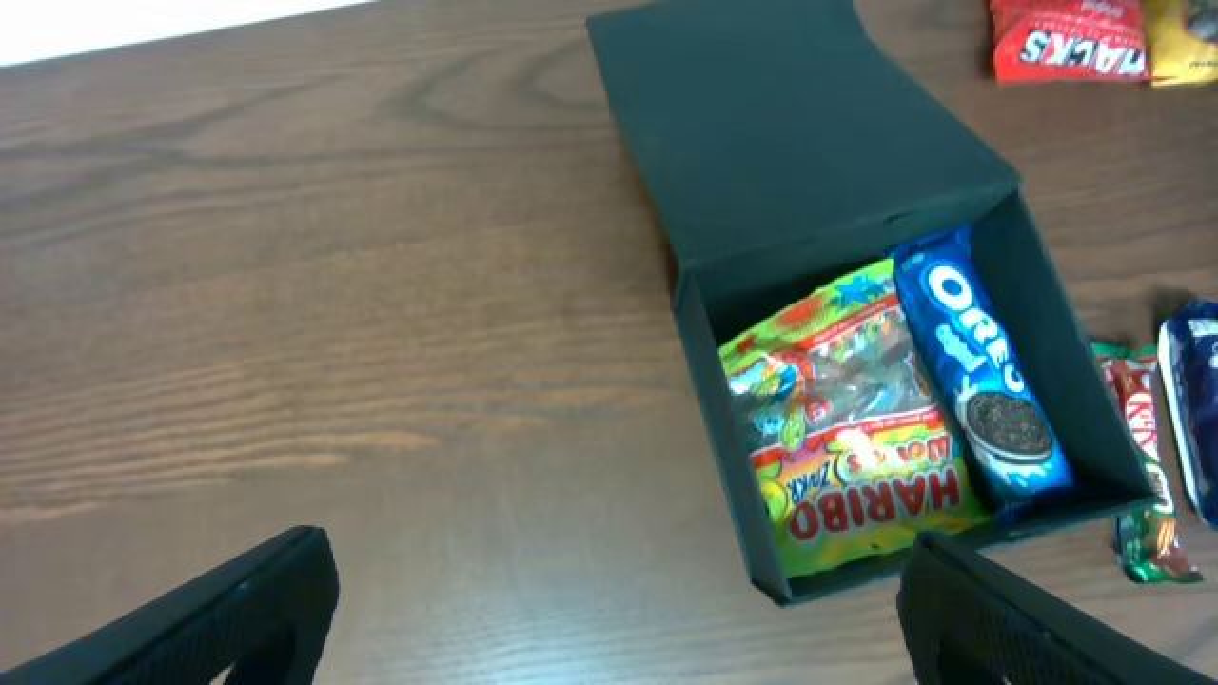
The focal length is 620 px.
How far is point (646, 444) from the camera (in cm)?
39.7
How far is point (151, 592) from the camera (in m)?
0.384
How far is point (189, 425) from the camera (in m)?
0.408
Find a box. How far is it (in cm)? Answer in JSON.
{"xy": [809, 162], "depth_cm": 37.8}
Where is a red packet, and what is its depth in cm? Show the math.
Location: (1062, 39)
Edge pixels: (996, 41), (1145, 39)
Size in the image = sqrt((1145 - 996)^2 + (41 - 39)^2) = 149 px
Physical size: about 9.8 cm
Depth = focal length * physical size / size in the image = 620 * 9.8 / 149 = 40.8 cm
